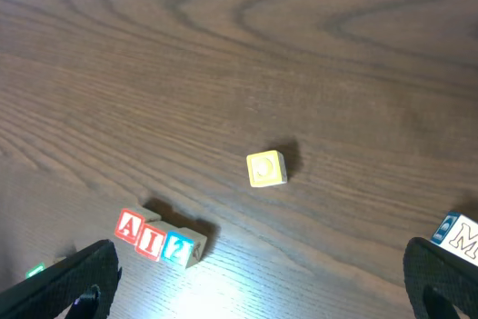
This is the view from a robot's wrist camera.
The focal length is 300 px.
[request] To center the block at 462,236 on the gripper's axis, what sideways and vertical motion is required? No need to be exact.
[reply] 6 inches to the right, 3 inches down
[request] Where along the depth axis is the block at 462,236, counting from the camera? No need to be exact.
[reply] around 9 inches
